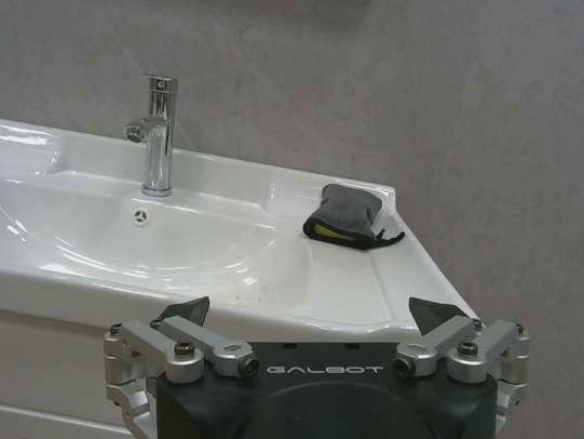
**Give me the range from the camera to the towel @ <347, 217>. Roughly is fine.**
606 mm

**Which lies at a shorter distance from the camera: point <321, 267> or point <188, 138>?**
Point <321, 267>

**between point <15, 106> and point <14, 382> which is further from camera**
Point <15, 106>

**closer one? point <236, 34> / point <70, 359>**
Point <70, 359>

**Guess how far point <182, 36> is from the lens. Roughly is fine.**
702 mm

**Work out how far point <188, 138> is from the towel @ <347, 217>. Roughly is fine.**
332 mm

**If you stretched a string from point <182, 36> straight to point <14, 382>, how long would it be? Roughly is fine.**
570 mm

